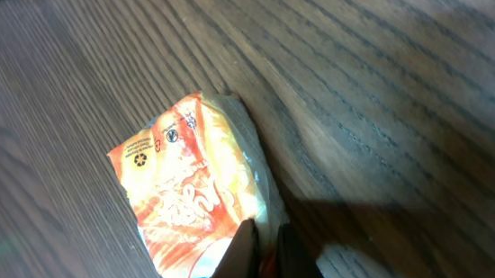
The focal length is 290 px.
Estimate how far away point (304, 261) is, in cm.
6.7
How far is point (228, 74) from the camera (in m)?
0.117
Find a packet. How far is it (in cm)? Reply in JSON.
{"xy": [193, 174], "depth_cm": 9.8}
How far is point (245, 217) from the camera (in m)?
0.091
